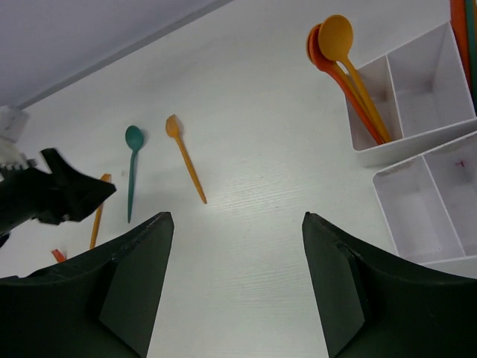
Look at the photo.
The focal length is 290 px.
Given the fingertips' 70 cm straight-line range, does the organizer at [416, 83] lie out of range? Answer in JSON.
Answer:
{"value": false}
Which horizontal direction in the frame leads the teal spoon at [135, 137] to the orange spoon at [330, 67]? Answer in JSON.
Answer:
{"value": "right"}
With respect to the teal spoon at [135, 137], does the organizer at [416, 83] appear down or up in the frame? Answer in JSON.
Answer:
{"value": "up"}
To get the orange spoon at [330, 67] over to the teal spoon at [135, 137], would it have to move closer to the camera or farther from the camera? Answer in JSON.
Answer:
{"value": "farther"}
